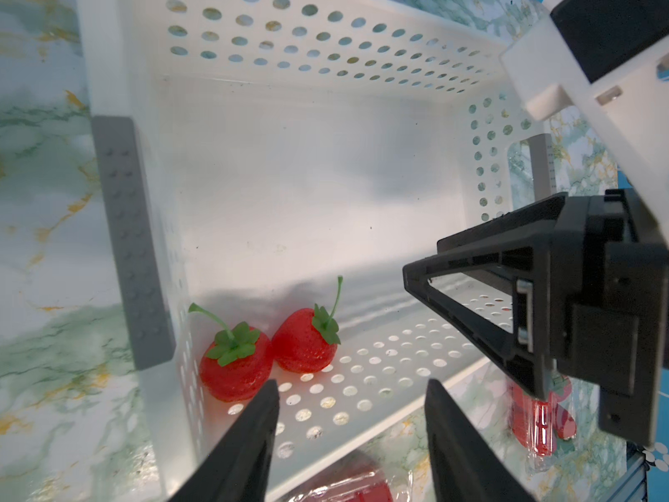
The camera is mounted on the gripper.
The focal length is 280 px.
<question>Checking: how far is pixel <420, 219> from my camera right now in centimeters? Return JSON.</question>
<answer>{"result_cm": 27.3}</answer>
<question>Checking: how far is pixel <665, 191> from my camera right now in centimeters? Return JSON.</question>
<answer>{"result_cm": 9.1}</answer>
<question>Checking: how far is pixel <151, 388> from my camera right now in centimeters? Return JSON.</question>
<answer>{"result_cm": 10.3}</answer>
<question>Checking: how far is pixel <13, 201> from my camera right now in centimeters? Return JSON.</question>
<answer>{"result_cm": 14.4}</answer>
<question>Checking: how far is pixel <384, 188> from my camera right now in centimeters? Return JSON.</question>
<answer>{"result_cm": 25.1}</answer>
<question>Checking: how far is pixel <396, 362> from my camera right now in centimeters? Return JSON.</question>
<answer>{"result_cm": 20.2}</answer>
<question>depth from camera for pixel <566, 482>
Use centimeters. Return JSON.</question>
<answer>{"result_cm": 40.6}</answer>
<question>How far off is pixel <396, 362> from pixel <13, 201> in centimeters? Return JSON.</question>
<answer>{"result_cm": 23.2}</answer>
